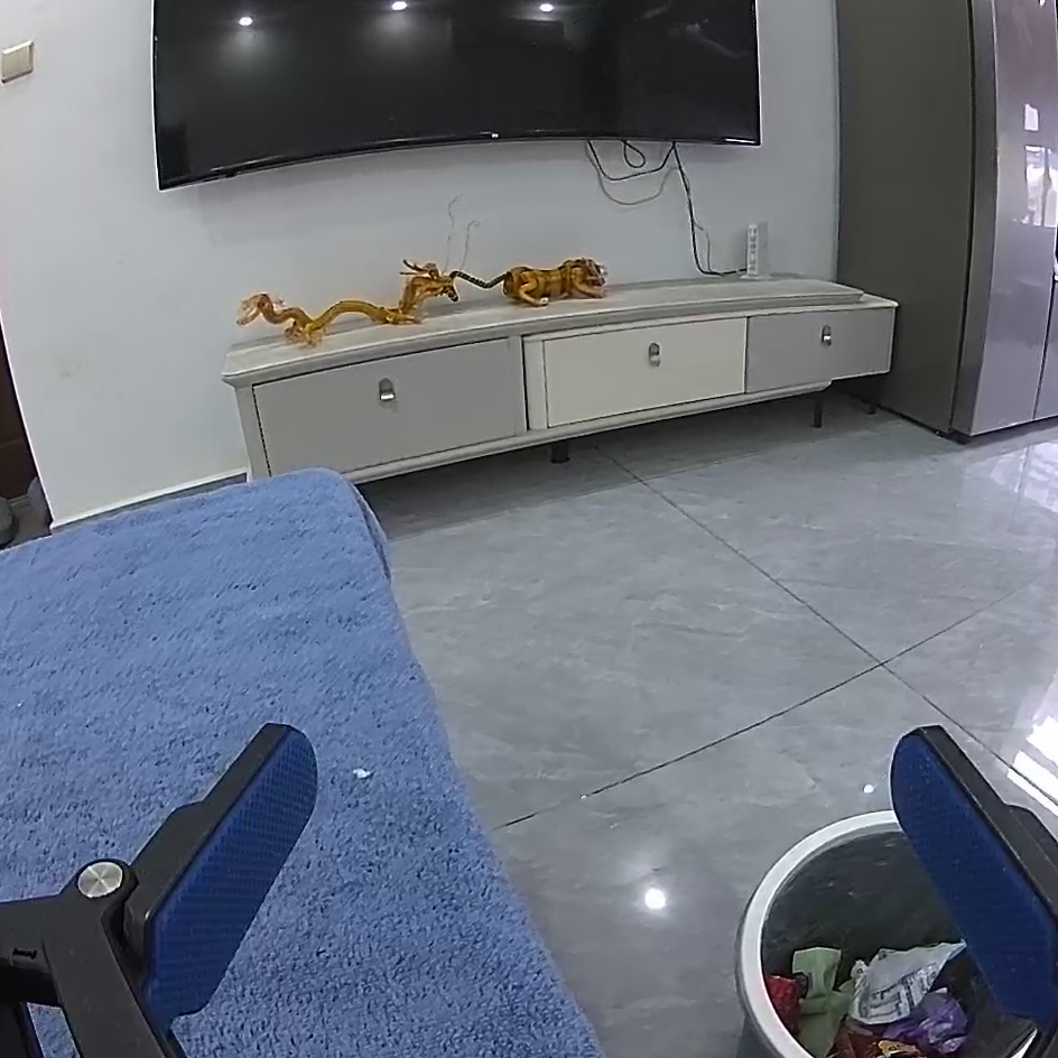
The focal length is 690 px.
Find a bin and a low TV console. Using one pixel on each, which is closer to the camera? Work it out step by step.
Bin: at (854, 891), depth ≈ 49.2 cm
Low TV console: at (475, 380), depth ≈ 143.5 cm
Depths: 49.2 < 143.5
Closer: bin
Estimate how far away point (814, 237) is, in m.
2.016
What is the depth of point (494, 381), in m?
1.459
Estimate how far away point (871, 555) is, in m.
1.344
